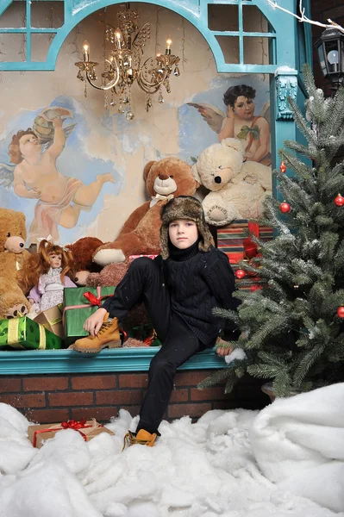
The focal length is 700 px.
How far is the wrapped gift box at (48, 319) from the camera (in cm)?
459.8
